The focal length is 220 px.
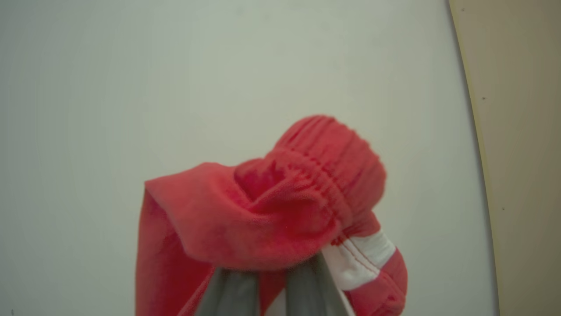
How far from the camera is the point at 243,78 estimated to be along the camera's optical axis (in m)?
0.464

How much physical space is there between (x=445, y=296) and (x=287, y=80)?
33.59 inches

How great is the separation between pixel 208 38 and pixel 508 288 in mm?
1101

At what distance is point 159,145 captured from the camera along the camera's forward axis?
386 millimetres

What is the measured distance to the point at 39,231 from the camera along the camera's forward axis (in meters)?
0.306

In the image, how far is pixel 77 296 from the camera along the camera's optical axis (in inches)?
12.64

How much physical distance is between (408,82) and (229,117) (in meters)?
0.584

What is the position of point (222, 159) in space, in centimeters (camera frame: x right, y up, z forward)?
(-11.5, -0.5, 43.5)

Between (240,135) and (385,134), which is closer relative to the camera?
(240,135)

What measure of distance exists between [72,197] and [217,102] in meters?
0.286

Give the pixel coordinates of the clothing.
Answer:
[280,206]

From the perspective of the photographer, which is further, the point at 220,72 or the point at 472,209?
the point at 472,209

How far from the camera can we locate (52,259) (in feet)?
1.019

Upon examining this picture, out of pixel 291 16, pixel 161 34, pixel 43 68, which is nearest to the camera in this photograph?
pixel 43 68

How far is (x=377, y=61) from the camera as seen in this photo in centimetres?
63.1

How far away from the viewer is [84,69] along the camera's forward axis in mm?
341

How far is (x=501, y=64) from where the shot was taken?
62.4 cm

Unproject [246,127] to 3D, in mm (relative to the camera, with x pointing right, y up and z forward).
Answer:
(-70, 61, 455)
